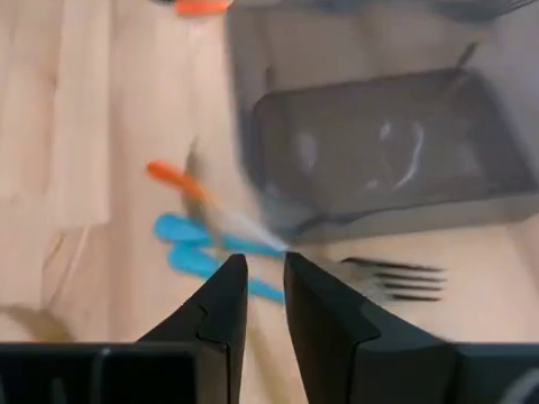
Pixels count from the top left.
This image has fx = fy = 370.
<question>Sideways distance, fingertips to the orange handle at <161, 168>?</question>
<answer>Left: 64mm</answer>
